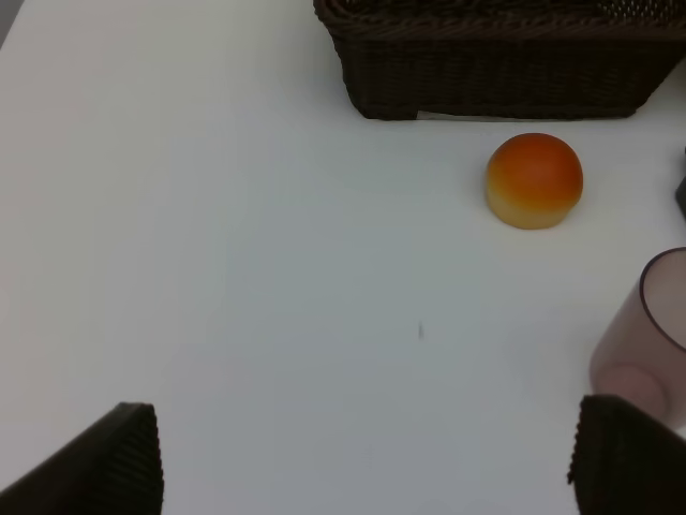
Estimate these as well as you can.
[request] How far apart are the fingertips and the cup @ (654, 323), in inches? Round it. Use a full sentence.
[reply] The distance separating the cup @ (654, 323) from the fingertips is 9 in.
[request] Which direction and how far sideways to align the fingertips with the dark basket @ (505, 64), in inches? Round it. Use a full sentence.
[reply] Measured left/right from the fingertips, the dark basket @ (505, 64) sits 4 in right.
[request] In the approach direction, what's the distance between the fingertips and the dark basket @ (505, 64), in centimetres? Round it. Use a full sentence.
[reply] Depth-wise, along the approach, the dark basket @ (505, 64) lies in front of the fingers by 38 cm.
